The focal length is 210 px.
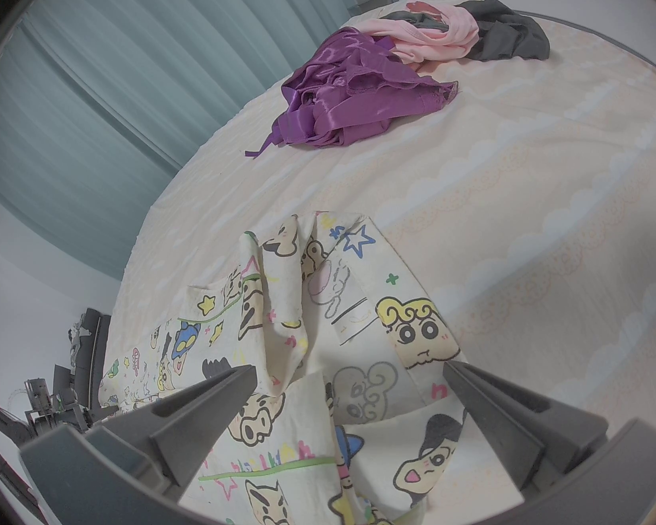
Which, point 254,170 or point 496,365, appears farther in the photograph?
point 254,170

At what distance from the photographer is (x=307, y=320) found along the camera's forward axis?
0.143 meters

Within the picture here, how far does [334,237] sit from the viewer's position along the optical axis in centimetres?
15.7

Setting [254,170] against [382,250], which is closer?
[382,250]

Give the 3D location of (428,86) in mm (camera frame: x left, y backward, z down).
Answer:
(-94, -149, -172)

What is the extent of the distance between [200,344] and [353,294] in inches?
5.61

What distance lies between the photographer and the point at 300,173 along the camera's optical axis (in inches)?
8.95

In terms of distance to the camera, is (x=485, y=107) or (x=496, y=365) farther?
(x=485, y=107)

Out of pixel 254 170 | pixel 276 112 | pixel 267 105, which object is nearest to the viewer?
pixel 254 170

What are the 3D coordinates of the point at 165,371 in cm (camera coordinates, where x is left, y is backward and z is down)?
(17.2, -16.9, 11.2)

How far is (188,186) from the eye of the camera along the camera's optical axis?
594 millimetres

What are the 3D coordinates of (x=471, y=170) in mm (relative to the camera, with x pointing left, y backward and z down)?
(-104, -122, -68)

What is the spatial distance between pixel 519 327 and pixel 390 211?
4.34 inches

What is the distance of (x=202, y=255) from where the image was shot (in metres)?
0.274

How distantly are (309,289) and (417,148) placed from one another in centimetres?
14.9

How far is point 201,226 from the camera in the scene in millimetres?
334

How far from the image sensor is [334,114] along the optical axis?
6.97 inches

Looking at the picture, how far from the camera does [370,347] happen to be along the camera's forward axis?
11.2cm

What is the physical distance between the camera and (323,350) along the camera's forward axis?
12.6 centimetres

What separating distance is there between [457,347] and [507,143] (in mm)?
158

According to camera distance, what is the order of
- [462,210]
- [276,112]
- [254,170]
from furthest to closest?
[276,112], [254,170], [462,210]

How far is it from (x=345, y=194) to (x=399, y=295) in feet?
0.335

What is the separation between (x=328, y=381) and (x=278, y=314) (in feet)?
0.170
